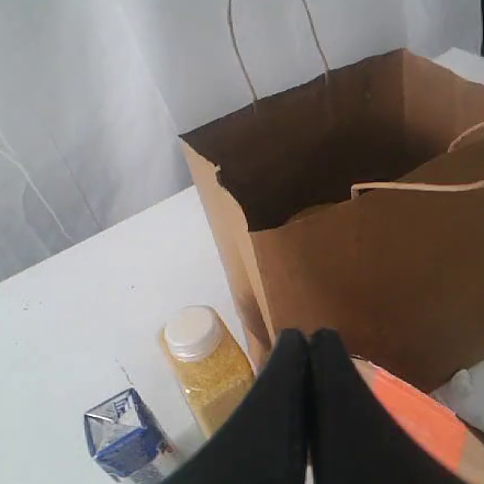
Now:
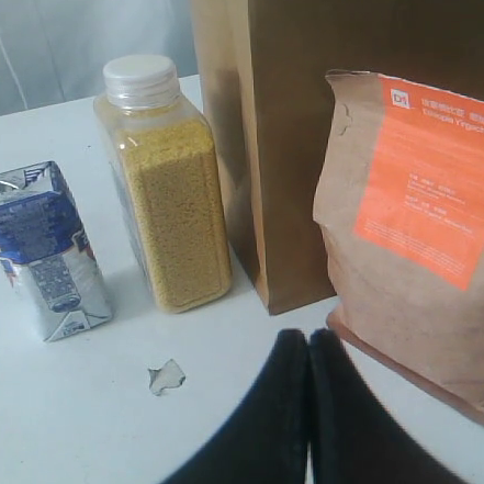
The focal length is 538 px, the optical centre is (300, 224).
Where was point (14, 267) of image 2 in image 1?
[120, 477]
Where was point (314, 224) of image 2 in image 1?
hidden
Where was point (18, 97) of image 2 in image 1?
[54, 223]
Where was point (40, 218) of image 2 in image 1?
[135, 448]
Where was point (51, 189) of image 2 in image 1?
[139, 423]
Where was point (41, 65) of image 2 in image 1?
[69, 192]
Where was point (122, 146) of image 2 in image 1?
[188, 391]
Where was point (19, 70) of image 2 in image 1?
[51, 202]
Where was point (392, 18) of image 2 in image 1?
[370, 288]
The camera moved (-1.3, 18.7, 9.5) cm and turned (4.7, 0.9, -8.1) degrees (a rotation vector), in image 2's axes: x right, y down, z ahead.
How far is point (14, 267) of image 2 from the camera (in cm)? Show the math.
Same point in image 1: (120, 477)
Lens distortion: small
With the camera's turn undone = (120, 477) rotated by (-4.7, -0.9, 8.1) degrees = (64, 504)
Disparity in y = 504 - 267 = 237 px
Pixels from centre = 504 - 224 = 280 px
Depth = (focal length * move down - pixels from centre * move ahead) / disparity = (538 * 18.7 - 280 * 9.5) / 237 = (10060.6 - 2660) / 237 = 7400.6 / 237 = 31.2 cm
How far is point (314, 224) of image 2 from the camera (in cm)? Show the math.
Same point in image 1: hidden, so can't triangulate
Depth by eye ~ 33.7 cm
